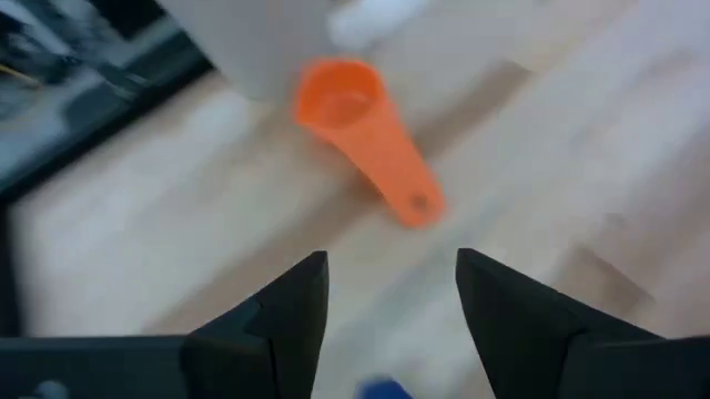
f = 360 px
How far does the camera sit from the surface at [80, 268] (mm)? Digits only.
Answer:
254
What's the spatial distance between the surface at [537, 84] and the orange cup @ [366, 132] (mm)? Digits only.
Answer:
125
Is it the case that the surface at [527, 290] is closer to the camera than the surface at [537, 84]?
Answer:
yes
